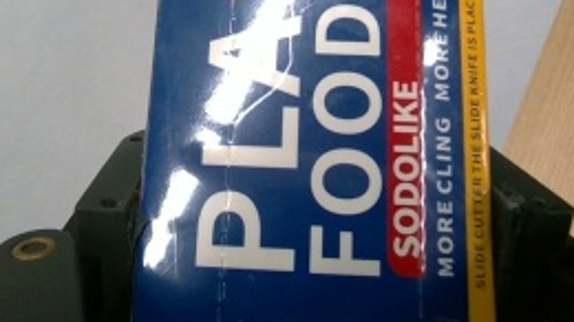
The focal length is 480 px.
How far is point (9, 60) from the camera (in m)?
0.206
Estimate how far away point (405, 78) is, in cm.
7.4
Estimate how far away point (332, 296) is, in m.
0.068
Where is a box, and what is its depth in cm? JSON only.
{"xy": [312, 305], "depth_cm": 6.8}
